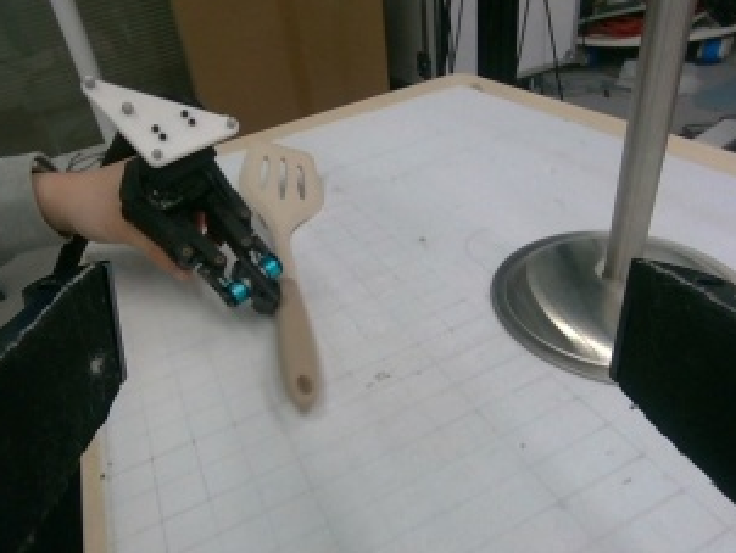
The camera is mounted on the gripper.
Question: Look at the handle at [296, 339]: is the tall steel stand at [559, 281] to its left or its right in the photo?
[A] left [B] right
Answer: B

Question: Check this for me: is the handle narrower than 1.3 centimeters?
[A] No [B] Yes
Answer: A

